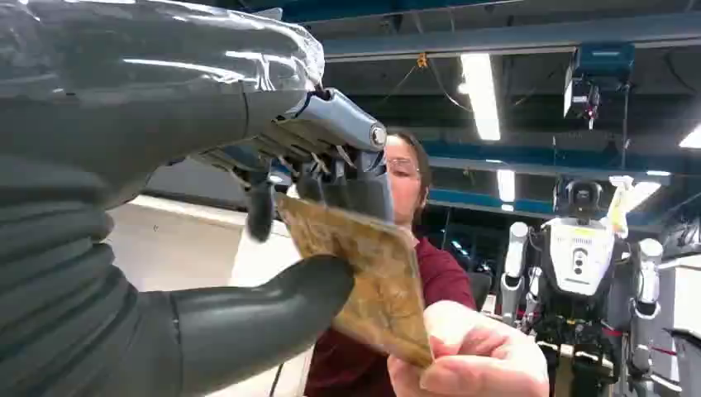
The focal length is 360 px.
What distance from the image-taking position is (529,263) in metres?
2.087

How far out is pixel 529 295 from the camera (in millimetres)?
2025

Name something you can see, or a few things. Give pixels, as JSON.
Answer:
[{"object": "card", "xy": [364, 274]}]

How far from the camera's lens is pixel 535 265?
2.072 meters

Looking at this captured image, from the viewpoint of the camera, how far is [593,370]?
174.7 cm

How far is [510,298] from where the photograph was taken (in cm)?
201.5

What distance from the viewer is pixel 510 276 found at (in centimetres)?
204.7

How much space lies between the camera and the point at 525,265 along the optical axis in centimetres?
207.5
